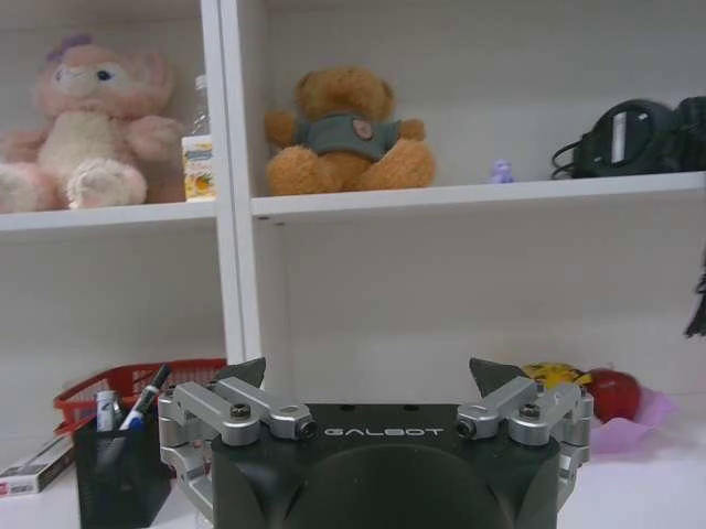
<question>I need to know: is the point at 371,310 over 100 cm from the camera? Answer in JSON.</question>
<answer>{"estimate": false}</answer>
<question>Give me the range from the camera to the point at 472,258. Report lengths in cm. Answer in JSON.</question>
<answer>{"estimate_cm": 71.7}</answer>
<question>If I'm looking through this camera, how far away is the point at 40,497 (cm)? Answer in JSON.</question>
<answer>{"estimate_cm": 53.6}</answer>
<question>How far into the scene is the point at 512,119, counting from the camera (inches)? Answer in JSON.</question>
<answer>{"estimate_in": 27.8}</answer>
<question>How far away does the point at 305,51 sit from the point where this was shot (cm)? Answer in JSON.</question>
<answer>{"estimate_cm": 69.5}</answer>
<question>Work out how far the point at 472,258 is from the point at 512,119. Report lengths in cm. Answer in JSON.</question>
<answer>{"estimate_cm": 23.6}</answer>
